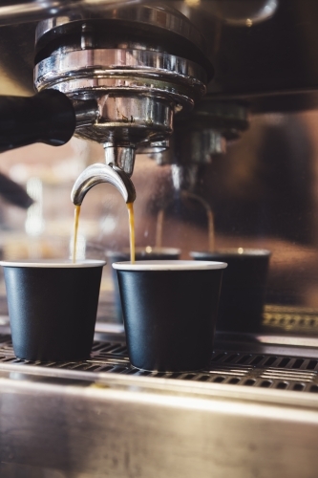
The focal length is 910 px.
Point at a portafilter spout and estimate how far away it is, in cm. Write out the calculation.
Location: (102, 177)
Edges: (74, 184), (131, 181)
Size in pixels = sqrt((131 - 74)**2 + (184 - 181)**2) = 57 px
Physical size ~ 3.3 cm
Distance = focal length * physical size / size in pixels = 910 * 3.3 / 57 = 52.7 cm
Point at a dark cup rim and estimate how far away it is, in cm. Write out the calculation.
Location: (169, 265)
Edges: (112, 266), (226, 265)
Size in pixels = sqrt((226 - 112)**2 + (266 - 265)**2) = 114 px
Physical size ~ 6.3 cm
Distance = focal length * physical size / size in pixels = 910 * 6.3 / 114 = 50.3 cm
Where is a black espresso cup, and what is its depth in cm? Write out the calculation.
Location: (170, 313)
Edges: (167, 261), (172, 371)
Size in pixels = sqrt((172 - 167)**2 + (371 - 261)**2) = 110 px
Physical size ~ 6.1 cm
Distance = focal length * physical size / size in pixels = 910 * 6.1 / 110 = 50.5 cm
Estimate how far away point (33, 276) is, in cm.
52.5
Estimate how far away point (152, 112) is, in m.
0.512
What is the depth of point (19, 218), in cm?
67.8
